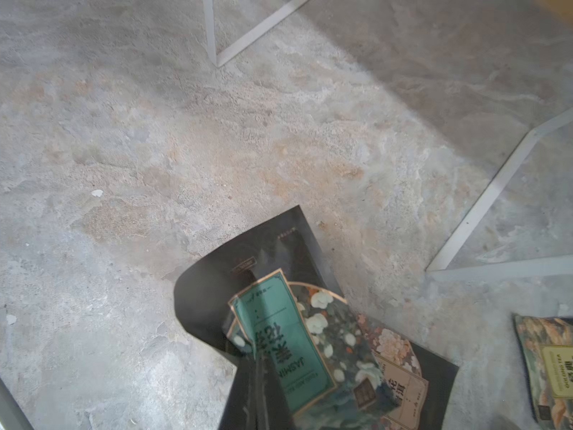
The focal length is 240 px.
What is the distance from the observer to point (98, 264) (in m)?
0.180

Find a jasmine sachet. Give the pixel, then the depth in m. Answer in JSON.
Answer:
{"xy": [277, 335], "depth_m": 0.099}

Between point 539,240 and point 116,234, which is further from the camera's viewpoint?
point 539,240

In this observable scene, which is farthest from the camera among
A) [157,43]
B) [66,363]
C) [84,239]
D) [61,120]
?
[157,43]

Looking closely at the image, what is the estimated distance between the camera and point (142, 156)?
0.215 meters

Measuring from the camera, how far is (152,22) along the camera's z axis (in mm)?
263

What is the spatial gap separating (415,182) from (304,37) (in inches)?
7.71

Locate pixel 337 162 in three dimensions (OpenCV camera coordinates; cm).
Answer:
(4.8, -4.7, 25.0)

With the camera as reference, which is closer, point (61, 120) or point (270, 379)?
point (270, 379)

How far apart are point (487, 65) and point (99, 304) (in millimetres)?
470

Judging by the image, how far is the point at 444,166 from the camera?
27.0 centimetres

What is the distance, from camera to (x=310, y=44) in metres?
0.291

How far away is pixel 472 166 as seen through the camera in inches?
10.89

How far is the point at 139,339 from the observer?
0.170m

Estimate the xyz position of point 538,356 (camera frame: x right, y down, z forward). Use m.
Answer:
(0.206, 0.109, 0.224)

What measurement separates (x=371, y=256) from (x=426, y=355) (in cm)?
8.3

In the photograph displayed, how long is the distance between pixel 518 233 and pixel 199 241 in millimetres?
301

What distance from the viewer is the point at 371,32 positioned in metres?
0.313
